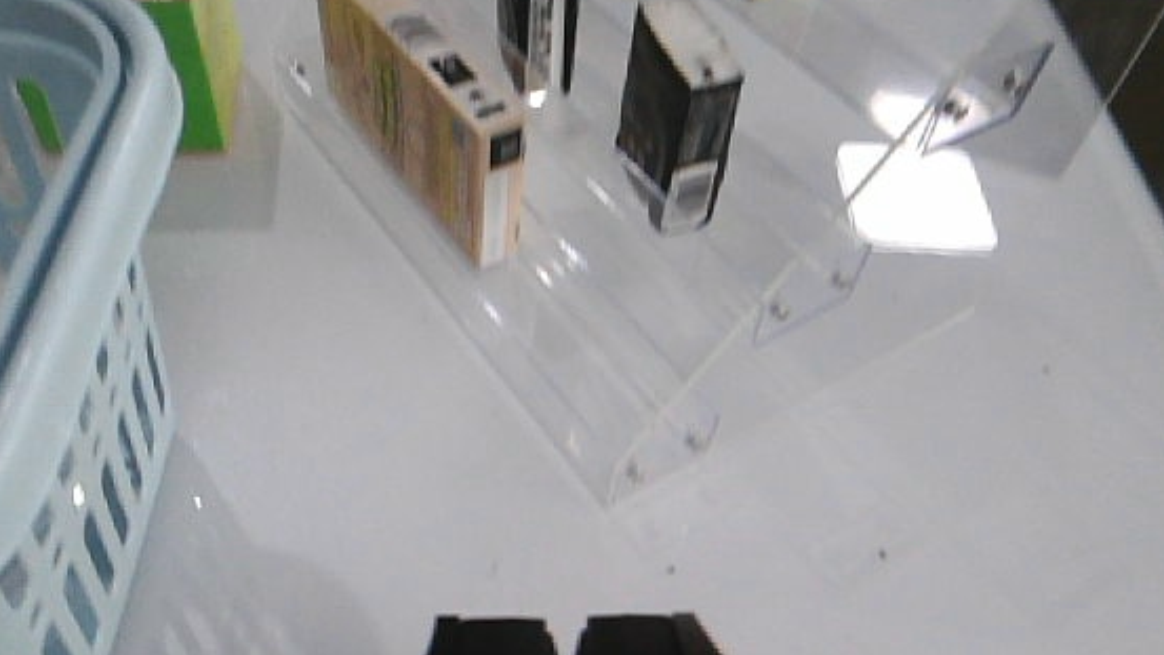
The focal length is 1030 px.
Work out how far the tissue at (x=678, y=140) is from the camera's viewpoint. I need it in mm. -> ~377 mm
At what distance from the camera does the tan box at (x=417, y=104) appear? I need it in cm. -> ~46.5 cm
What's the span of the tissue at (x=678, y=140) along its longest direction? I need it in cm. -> ~8.1 cm
